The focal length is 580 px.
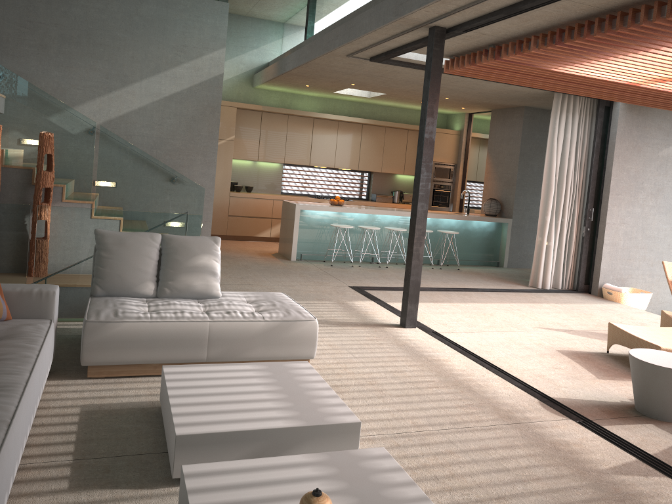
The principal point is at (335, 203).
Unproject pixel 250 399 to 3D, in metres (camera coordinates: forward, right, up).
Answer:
(3.04, -0.45, -1.03)

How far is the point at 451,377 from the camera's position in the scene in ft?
14.5

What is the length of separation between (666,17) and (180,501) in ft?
13.9

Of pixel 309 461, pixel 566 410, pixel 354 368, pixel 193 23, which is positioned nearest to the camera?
pixel 309 461

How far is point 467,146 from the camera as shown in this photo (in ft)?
40.4

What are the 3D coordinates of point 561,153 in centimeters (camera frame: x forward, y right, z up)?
(873, 339, 74)

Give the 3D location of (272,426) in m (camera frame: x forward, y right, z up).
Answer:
(2.76, -0.30, -1.06)

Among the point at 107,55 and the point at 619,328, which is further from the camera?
the point at 107,55

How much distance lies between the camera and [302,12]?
33.8 feet

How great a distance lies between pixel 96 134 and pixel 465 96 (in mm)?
5902

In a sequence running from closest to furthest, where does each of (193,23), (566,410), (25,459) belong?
(25,459) < (566,410) < (193,23)

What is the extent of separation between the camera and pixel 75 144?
6.75 m

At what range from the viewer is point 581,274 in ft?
28.7

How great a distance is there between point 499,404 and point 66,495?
2.70 metres

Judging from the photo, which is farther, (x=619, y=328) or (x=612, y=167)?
(x=612, y=167)

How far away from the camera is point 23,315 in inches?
141

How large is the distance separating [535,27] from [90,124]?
4971 millimetres

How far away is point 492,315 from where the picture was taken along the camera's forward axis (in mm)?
6695

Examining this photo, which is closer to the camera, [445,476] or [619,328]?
[445,476]

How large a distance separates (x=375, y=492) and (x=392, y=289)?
17.7 feet

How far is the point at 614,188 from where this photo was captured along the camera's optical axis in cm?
855

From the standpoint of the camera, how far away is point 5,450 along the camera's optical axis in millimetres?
2096

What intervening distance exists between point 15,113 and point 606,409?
256 inches
